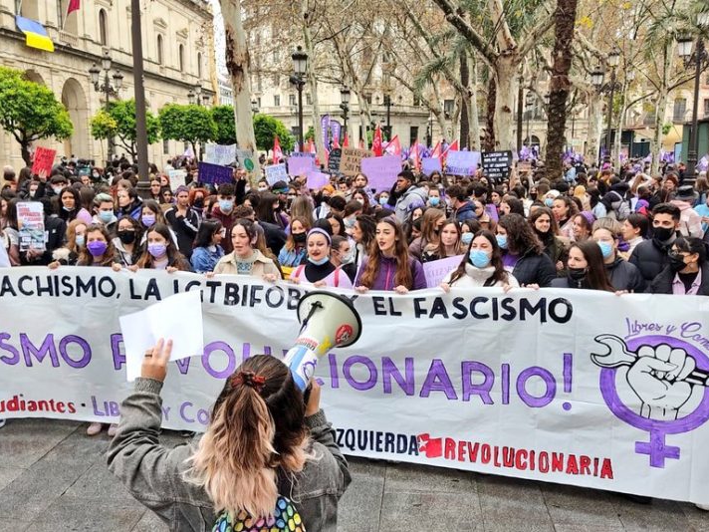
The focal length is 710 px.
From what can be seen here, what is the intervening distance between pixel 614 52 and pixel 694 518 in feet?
87.0

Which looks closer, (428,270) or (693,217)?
(428,270)

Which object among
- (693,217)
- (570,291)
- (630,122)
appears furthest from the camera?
(630,122)

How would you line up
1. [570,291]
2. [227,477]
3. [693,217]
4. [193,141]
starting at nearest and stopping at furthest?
[227,477] < [570,291] < [693,217] < [193,141]

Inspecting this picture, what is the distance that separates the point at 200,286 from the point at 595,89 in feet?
85.5

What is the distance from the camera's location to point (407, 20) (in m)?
34.8

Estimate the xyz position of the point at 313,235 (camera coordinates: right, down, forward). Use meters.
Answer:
(-0.31, -0.23, 5.36)

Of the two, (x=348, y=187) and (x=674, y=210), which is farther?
(x=348, y=187)

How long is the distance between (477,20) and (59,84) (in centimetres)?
2485

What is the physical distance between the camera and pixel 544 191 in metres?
11.1

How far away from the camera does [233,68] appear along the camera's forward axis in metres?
12.9

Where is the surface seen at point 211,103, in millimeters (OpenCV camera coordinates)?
(-14956, -17033, 73838)

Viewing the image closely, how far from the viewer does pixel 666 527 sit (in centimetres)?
387

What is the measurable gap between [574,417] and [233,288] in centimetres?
230

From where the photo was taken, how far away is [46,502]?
4.10 m

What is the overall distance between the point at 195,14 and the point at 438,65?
145ft

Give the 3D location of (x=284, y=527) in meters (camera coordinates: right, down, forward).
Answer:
(-0.18, 0.68, 1.83)

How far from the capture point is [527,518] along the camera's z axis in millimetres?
3953

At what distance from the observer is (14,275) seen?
511 cm

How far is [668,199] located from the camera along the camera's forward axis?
1070cm

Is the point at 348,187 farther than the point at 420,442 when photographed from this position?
Yes

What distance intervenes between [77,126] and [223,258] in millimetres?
40936

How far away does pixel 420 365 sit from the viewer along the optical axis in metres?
4.41
